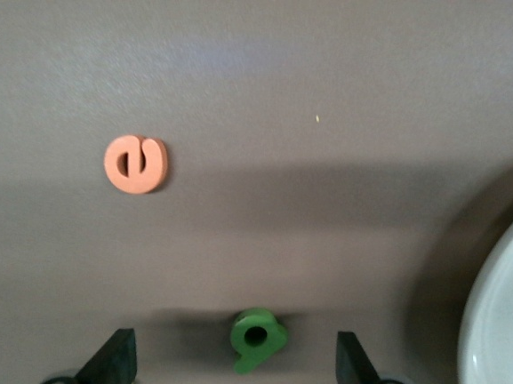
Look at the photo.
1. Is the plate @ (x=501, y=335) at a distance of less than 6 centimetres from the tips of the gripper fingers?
no
